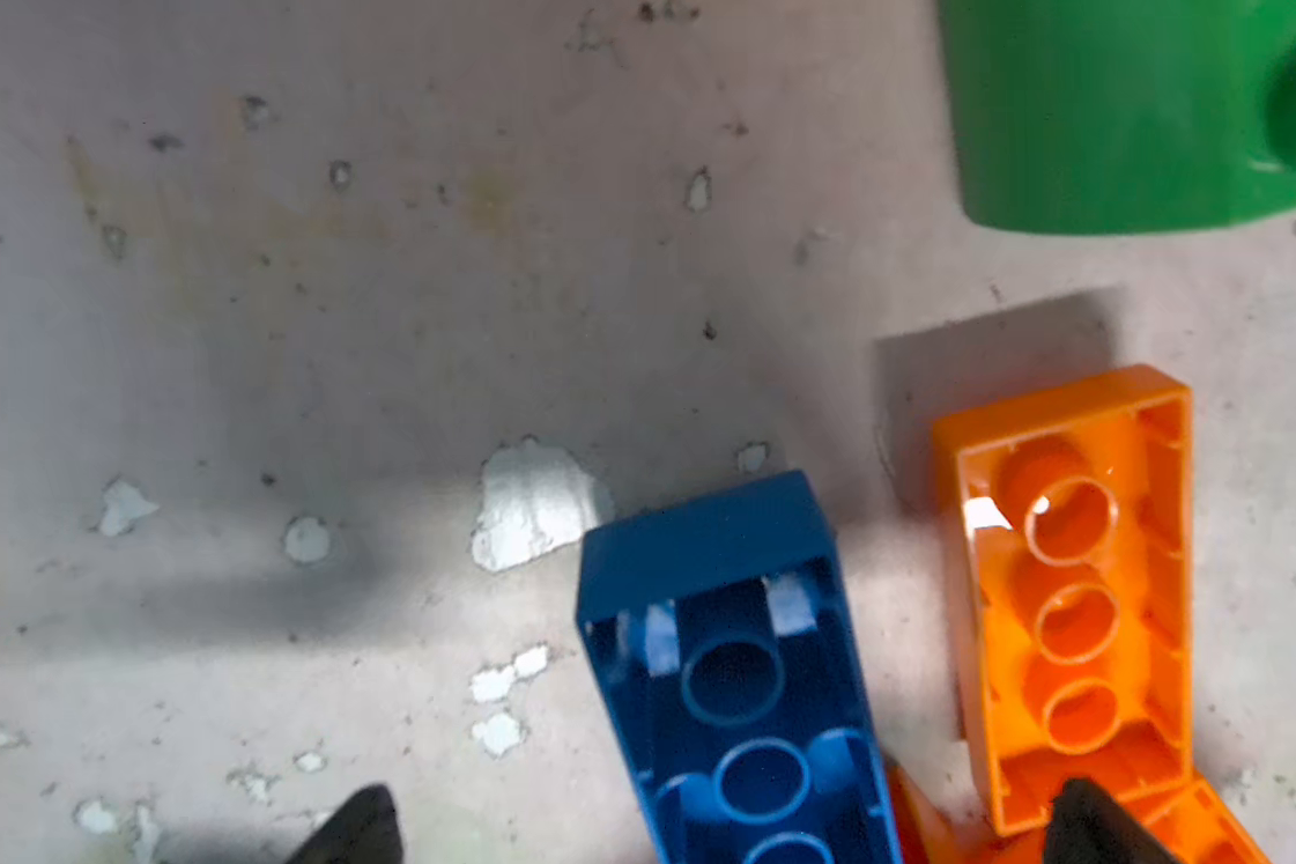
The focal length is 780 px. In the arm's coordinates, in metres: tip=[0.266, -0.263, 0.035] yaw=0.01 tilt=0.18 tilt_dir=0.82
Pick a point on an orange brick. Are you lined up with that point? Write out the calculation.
Orange brick: at (1067, 589)
Going straight down, the gripper lands at: (713, 785)
Gap right in the picture ~ 0.050 m
Gap up in the picture ~ 0.014 m
Picture right, in the arm's axes = (cos(yaw), sin(yaw)) = (cos(0.01), sin(0.01)) = (1.000, 0.010)
Picture up, in the arm's axes = (-sin(yaw), cos(yaw)) = (-0.010, 1.000)
Move = gap right * picture right + gap up * picture up = 0.050 * (1.000, 0.010) + 0.014 * (-0.010, 1.000) = (0.050, 0.015) m
New position = tip + move = (0.266, -0.263) + (0.050, 0.015) = (0.316, -0.248) m
Length of the move = sqrt(0.050**2 + 0.015**2) = 0.052 m
Lined up (within 0.02 m)? 0.052 >= 0.02, so no
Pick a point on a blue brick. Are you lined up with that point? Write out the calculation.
Blue brick: at (713, 604)
Going straight down, the gripper lands at: (713, 785)
Gap right in the picture ~ 0.001 m
Gap up in the picture ~ 0.021 m
Picture right, in the arm's axes = (cos(yaw), sin(yaw)) = (cos(0.01), sin(0.01)) = (1.000, 0.010)
Picture up, in the arm's axes = (-sin(yaw), cos(yaw)) = (-0.010, 1.000)
Move = gap right * picture right + gap up * picture up = 0.001 * (1.000, 0.010) + 0.021 * (-0.010, 1.000) = (0.001, 0.021) m
New position = tip + move = (0.266, -0.263) + (0.001, 0.021) = (0.267, -0.242) m
Length of the move = sqrt(0.001**2 + 0.021**2) = 0.021 m
Lined up (within 0.02 m)? 0.021 >= 0.02, so no
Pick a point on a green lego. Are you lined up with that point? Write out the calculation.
Green lego: at (1168, 21)
Going straight down, the gripper lands at: (713, 785)
Gap right in the picture ~ 0.042 m
Gap up in the picture ~ 0.082 m
Picture right, in the arm's axes = (cos(yaw), sin(yaw)) = (cos(0.01), sin(0.01)) = (1.000, 0.010)
Picture up, in the arm's axes = (-sin(yaw), cos(yaw)) = (-0.010, 1.000)
Move = gap right * picture right + gap up * picture up = 0.042 * (1.000, 0.010) + 0.082 * (-0.010, 1.000) = (0.041, 0.082) m
New position = tip + move = (0.266, -0.263) + (0.041, 0.082) = (0.307, -0.181) m
Length of the move = sqrt(0.041**2 + 0.082**2) = 0.092 m
Lined up (within 0.02 m)? 0.092 >= 0.02, so no
